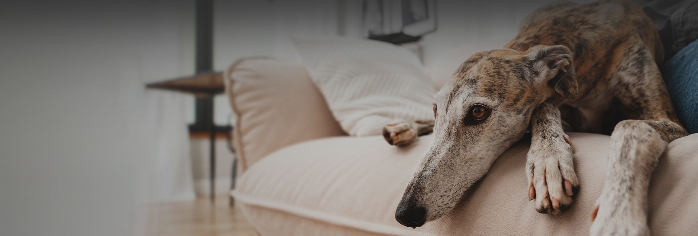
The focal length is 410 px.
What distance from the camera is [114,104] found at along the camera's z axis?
72.0 inches

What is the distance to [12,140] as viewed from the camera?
1.31m

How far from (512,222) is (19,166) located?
1.51 m

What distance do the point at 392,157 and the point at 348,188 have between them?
113 millimetres

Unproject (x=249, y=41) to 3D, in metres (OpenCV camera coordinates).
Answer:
(-1.05, -0.80, 4.28)

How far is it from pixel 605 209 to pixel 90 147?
5.89 feet

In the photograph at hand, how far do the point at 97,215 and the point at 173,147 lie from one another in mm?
1920

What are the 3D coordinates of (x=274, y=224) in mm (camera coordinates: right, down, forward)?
(-195, 281, 1068)

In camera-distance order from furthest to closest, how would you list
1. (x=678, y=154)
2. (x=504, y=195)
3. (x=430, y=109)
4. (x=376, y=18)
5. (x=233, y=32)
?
(x=233, y=32)
(x=376, y=18)
(x=430, y=109)
(x=504, y=195)
(x=678, y=154)

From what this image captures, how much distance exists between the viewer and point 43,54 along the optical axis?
4.64ft

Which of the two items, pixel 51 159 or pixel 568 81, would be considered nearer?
pixel 568 81

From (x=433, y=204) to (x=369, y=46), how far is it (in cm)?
103

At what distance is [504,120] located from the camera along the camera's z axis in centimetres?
65

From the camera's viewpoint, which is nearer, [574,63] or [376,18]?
[574,63]

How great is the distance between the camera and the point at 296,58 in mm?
3617

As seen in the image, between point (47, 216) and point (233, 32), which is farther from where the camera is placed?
point (233, 32)

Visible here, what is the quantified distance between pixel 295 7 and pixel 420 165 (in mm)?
3497

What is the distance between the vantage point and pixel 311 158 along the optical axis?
1.09m

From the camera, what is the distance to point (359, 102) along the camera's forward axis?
134 centimetres

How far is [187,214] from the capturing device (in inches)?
105

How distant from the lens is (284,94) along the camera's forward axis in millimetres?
1458

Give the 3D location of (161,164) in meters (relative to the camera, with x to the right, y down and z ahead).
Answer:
(-1.52, 0.38, 3.31)

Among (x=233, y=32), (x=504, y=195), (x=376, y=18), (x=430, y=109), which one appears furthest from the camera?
(x=233, y=32)
